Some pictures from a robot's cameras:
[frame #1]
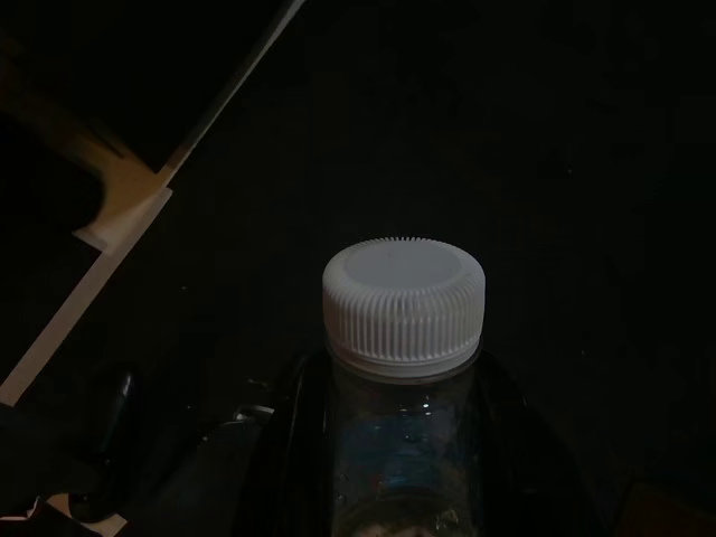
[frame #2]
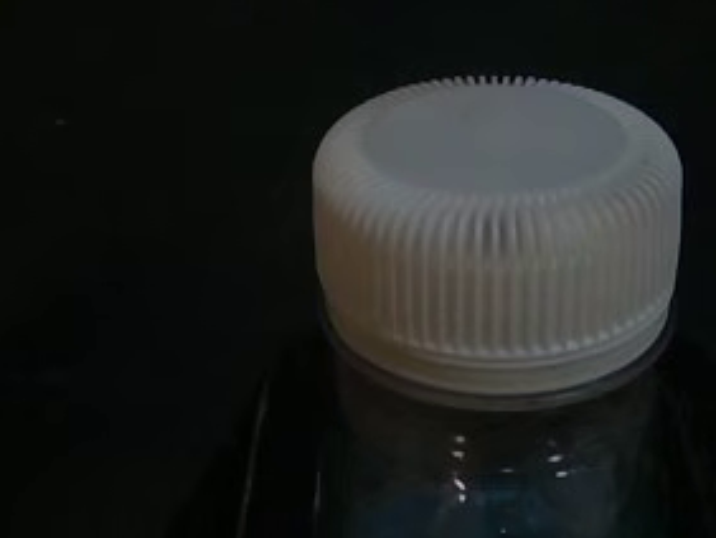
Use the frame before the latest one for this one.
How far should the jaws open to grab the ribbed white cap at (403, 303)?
2.6 cm
